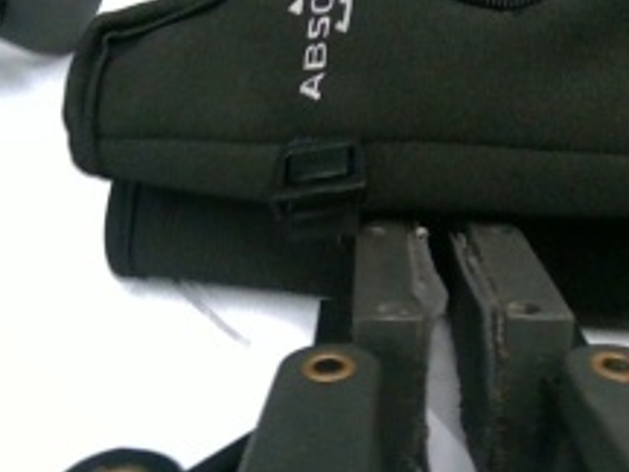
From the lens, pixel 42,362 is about 0.131 m away.
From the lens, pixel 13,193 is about 0.154 m away.
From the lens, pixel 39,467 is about 0.121 m away.
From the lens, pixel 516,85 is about 0.096 m away.
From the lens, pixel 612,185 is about 0.091 m away.
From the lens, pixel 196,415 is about 0.119 m away.
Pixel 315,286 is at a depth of 0.120 m.
